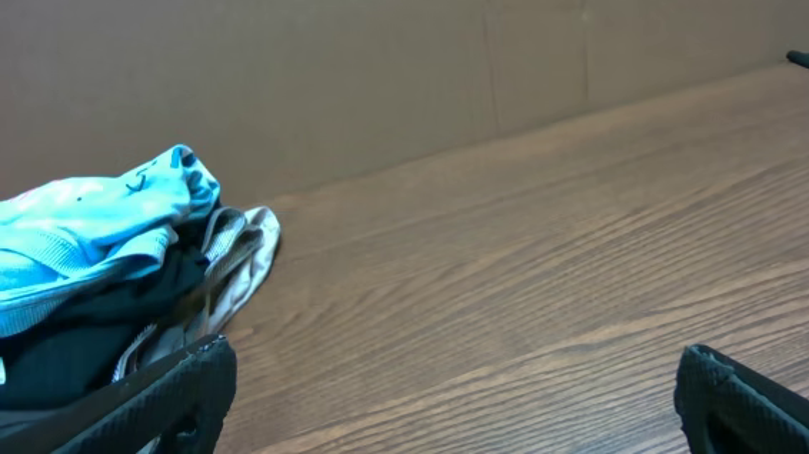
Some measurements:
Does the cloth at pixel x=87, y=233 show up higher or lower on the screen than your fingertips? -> Higher
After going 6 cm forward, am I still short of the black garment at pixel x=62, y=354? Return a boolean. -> True
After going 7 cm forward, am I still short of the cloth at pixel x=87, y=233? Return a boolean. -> True
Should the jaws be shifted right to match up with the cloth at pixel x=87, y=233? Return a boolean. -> False
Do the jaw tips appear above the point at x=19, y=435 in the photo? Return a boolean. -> True
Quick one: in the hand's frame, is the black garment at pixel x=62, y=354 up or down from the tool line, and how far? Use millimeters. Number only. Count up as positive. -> -119
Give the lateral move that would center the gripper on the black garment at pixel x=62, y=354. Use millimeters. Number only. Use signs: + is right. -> -221
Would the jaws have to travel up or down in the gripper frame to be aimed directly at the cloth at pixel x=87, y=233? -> down
